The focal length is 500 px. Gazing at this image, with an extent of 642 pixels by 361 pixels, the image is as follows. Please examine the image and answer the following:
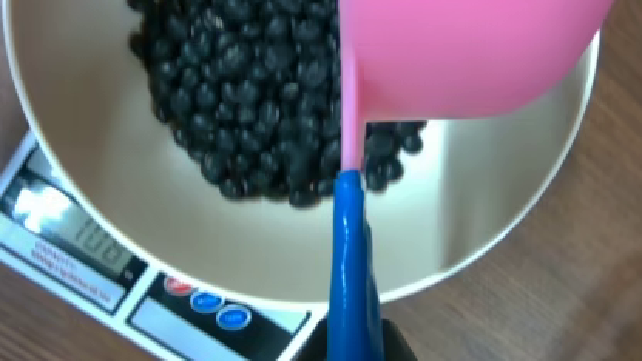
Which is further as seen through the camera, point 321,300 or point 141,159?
point 141,159

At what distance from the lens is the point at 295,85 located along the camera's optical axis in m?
0.18

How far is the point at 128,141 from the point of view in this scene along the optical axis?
0.18 meters

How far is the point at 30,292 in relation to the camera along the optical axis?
0.825 feet

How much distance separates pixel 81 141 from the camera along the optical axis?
0.15m

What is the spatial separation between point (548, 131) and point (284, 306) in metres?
0.10

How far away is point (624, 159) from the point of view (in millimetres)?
255

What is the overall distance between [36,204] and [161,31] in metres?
0.10

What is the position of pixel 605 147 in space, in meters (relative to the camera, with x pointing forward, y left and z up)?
(0.253, -0.151, 0.018)

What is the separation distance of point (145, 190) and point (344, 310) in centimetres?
11.9

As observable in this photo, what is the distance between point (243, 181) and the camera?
0.644 feet

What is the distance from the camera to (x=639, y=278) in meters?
0.26

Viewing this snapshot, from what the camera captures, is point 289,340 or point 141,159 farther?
point 289,340

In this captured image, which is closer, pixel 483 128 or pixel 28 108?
pixel 28 108

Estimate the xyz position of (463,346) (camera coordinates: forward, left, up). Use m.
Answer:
(0.265, -0.076, -0.088)

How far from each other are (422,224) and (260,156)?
0.07m

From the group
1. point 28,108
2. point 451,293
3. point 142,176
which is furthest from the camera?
point 451,293

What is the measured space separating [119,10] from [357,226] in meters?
0.15

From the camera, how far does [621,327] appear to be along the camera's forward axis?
0.879 ft

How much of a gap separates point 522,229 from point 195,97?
177mm

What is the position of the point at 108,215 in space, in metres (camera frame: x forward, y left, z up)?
(0.147, 0.060, -0.010)

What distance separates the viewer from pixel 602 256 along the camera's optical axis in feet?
0.86

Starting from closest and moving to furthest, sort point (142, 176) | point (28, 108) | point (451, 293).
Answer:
point (28, 108) → point (142, 176) → point (451, 293)
